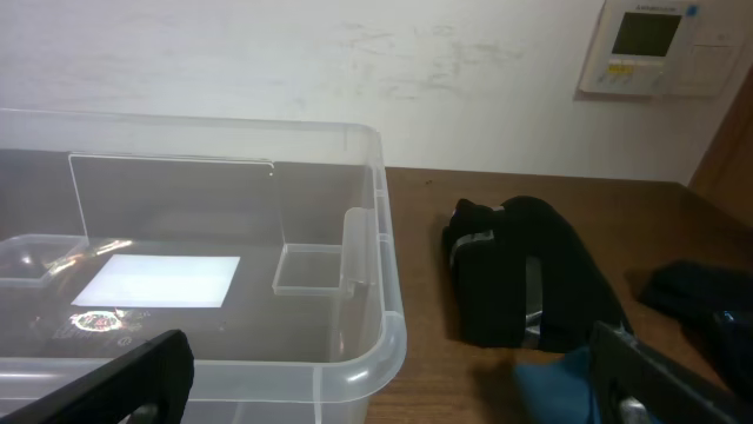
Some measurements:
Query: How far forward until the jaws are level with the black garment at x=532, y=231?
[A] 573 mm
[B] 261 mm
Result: [B] 261 mm
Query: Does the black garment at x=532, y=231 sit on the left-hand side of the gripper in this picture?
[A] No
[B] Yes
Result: [A] No
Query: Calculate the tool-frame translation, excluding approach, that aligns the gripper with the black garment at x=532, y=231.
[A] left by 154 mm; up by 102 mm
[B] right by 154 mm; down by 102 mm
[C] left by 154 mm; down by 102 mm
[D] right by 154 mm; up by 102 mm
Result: [B] right by 154 mm; down by 102 mm
